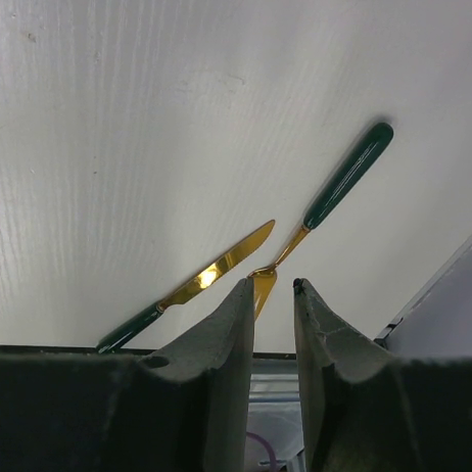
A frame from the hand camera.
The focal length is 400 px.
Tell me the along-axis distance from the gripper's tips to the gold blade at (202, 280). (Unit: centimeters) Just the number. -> 8.0
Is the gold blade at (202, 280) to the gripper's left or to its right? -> left
